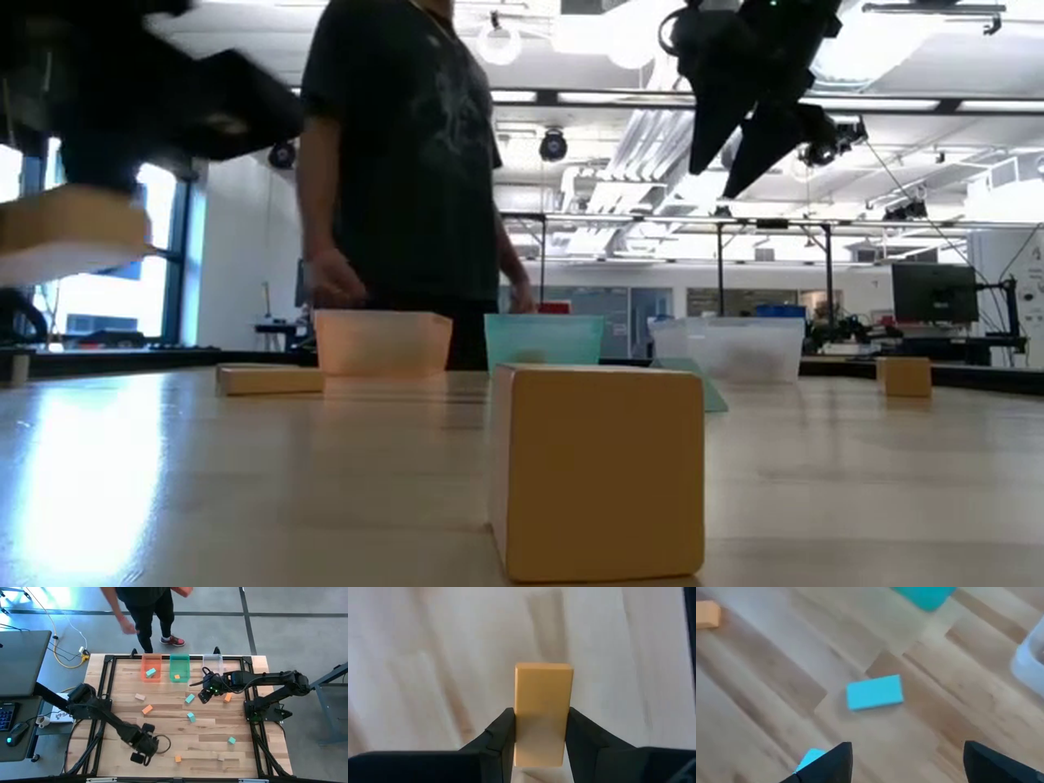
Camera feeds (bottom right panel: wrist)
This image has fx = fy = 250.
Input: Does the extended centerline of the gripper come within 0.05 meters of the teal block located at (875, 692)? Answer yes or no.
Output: yes
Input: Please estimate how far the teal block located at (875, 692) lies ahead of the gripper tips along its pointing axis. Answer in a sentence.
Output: For the fingertips to be even with the teal block located at (875, 692), the arm must advance 168 millimeters.
